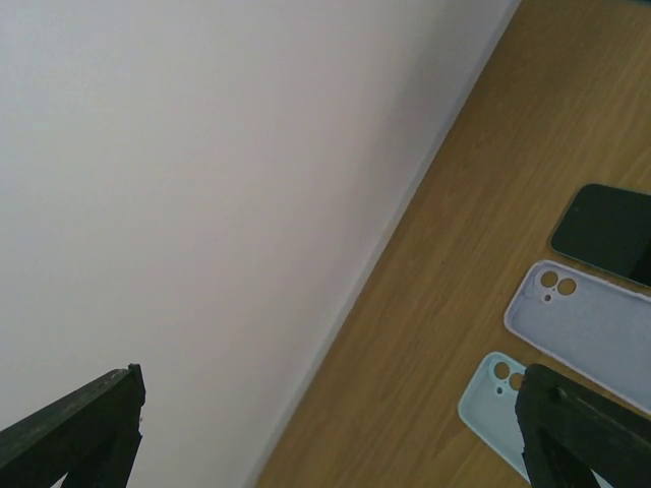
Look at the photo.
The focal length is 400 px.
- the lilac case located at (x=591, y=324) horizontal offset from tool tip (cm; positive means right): 22.1
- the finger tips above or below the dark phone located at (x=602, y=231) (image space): below
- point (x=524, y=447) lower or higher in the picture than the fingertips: lower
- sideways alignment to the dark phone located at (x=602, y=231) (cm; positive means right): 24.0
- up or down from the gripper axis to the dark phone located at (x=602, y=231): down
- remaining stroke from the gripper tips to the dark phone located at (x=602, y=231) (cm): 24.4
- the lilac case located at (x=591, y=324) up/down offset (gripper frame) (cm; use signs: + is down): 12.6
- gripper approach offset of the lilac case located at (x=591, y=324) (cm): 19.7
